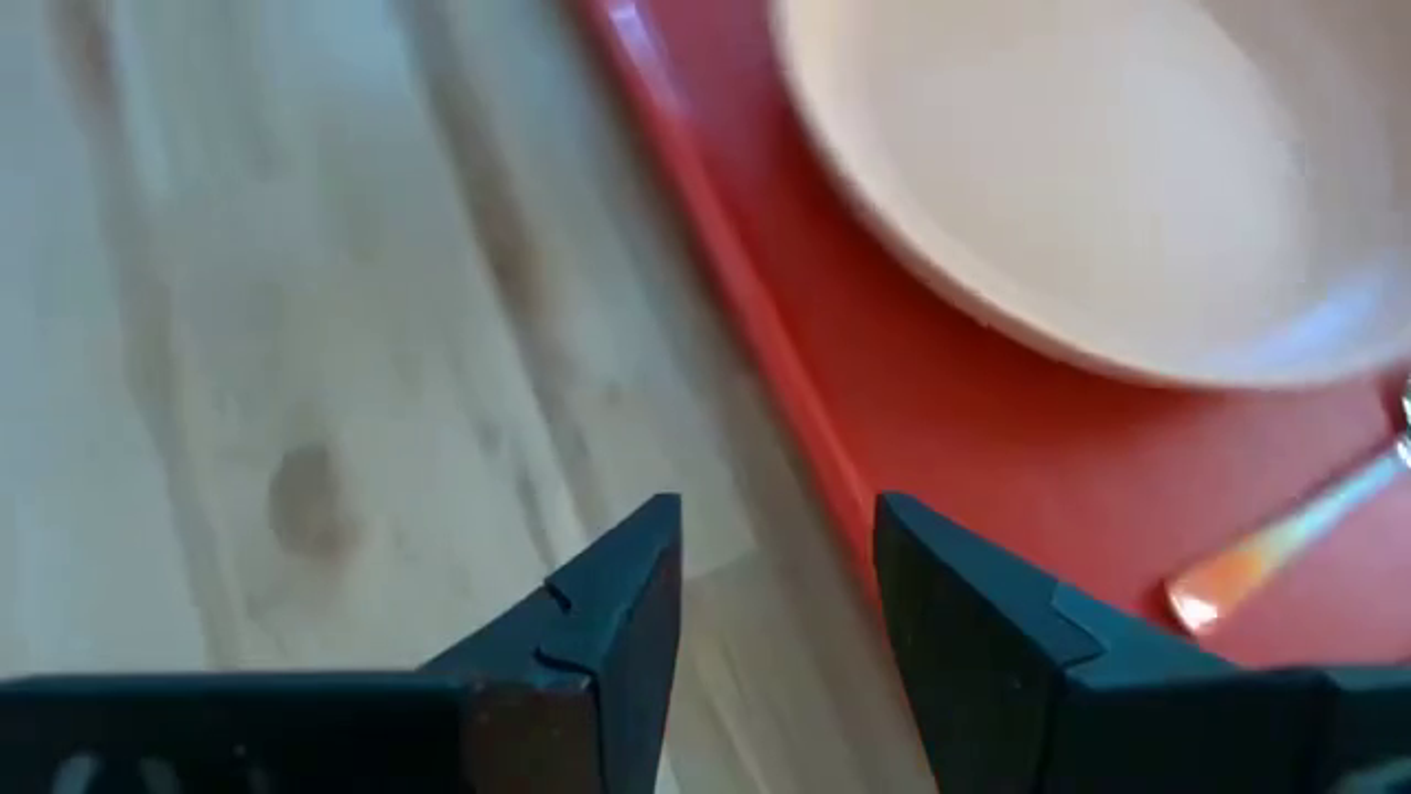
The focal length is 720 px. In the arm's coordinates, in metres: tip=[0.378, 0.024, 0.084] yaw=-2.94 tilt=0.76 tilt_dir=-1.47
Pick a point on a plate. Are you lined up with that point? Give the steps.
Plate: pixel (1103, 179)
Where the gripper would land, going straight down: (726, 598)
Gap right in the image: about 0.135 m
Gap up in the image: about 0.147 m
Image right, in the arm's axes = (cos(yaw), sin(yaw)) = (cos(-2.94), sin(-2.94)) = (-0.980, -0.200)
Image up, in the arm's axes = (-sin(yaw), cos(yaw)) = (0.200, -0.980)
Move = gap right * image right + gap up * image up = 0.135 * (-0.980, -0.200) + 0.147 * (0.200, -0.980) = (-0.103, -0.171) m
Target = tip + move = (0.378, 0.024) + (-0.103, -0.171) = (0.275, -0.147) m
Distance to move = sqrt((-0.103)^2 + (-0.171)^2) = 0.200 m
Lined up (within 0.02 m)? 0.200 >= 0.02, so no
